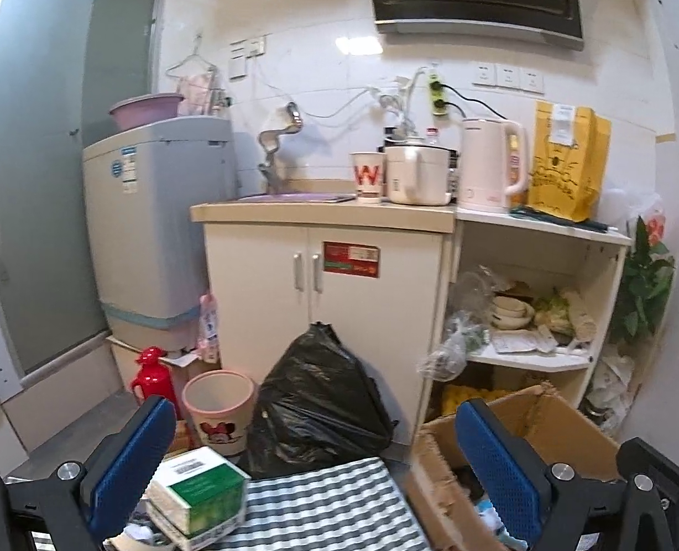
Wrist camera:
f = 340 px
If I drew a straight line from point (70,195) to point (314,55), how long would it be? In centimeters, please. Reply in plain English. Around 107.2cm, point to point.
depth of point (180,184)
In centimeters, please. Reply in plain English. Around 96.7cm.
So how far away from us is point (265,161) in this picture? In centimeters, please. Reply in plain English. Looks like 126.0cm.
Estimate the distance from the camera to point (285,88). In centimeters, please. Reply in plain English. It's roughly 117.4cm from the lens.
Which lies at a shorter distance from the camera: point (278,500) or point (314,55)? Reply in plain English. Point (278,500).
Quick one: depth of point (70,195)? In centimeters, please. Reply in plain English. The camera is 98.2cm from point (70,195).
Report the depth value at point (250,363). In centimeters, please. Reply in plain English. Roughly 105.9cm from the viewpoint.
